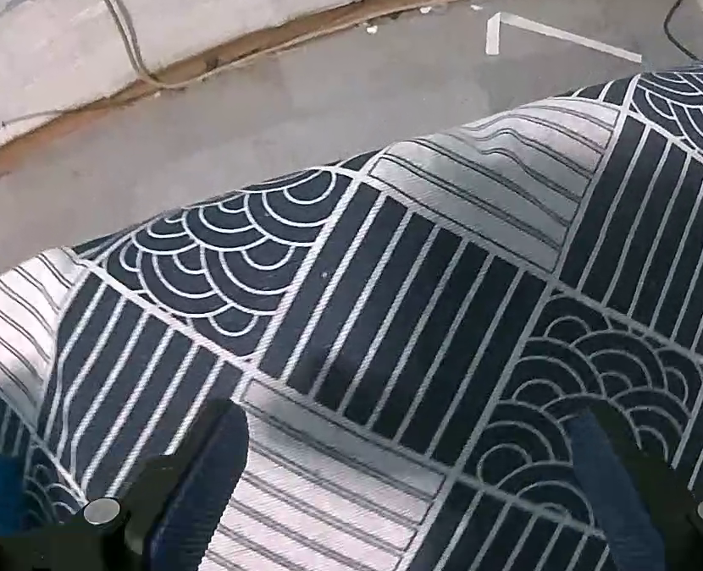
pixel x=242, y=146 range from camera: 659 millimeters
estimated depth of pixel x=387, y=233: 170 millimeters
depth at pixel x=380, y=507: 157 millimeters
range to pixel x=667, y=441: 155 millimeters
